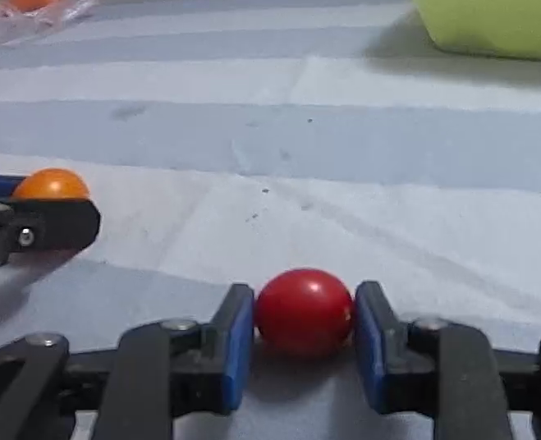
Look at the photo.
the surface at (98, 290) depth: 0.210 meters
farther item, the surface at (511, 82) vs the red tomato located at (303, 310): the surface at (511, 82)
the red tomato located at (303, 310) distance from the surface at (511, 82): 0.197 meters
the surface at (294, 396) depth estimate: 0.155 meters
depth to the surface at (133, 161): 0.283 meters
line length the surface at (511, 332) to the surface at (294, 396): 0.062 meters
depth to the surface at (511, 332): 0.159 meters
the surface at (99, 278) observed depth: 0.215 meters
